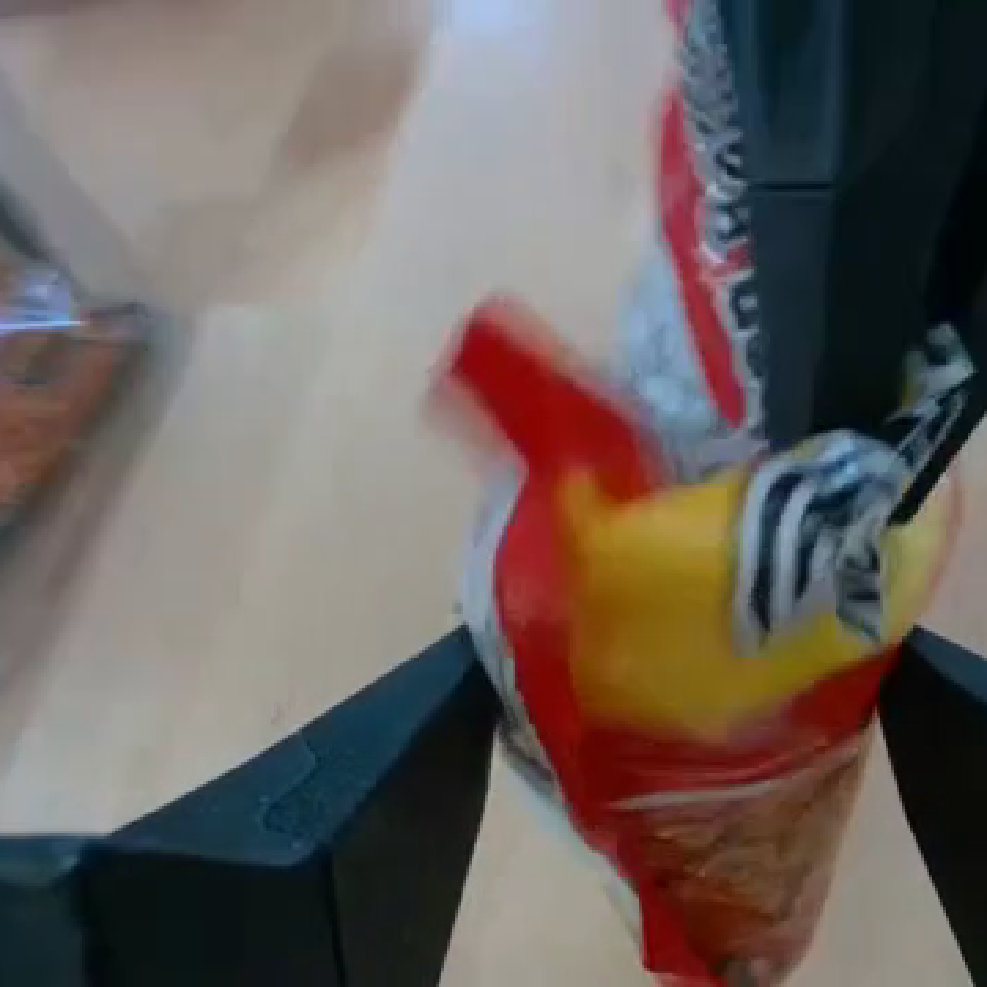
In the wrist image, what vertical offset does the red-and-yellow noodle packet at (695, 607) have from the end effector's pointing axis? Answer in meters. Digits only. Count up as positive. 0.021
